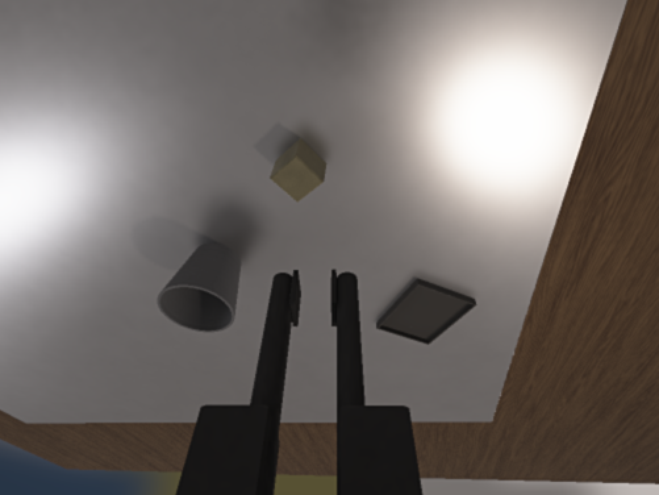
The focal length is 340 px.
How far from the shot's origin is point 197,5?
0.24m

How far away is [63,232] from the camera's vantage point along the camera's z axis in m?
0.40

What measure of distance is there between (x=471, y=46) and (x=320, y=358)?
0.47m

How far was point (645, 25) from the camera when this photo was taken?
96.3cm

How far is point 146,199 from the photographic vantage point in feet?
1.19

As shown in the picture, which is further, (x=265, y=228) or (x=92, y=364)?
(x=92, y=364)

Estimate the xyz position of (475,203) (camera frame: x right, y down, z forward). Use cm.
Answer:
(14.5, -4.4, 34.1)

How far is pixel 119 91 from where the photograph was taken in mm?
288

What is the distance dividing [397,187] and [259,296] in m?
0.24

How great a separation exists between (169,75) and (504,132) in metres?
0.28

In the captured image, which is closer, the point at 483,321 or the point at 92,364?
the point at 483,321

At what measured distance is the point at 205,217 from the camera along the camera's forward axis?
375mm

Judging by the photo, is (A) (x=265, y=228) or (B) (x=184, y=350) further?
(B) (x=184, y=350)

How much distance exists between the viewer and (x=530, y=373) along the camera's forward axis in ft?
7.41

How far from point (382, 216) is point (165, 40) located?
241mm

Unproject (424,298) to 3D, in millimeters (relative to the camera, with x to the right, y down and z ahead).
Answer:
(121, 65, 439)

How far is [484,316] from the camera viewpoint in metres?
0.46
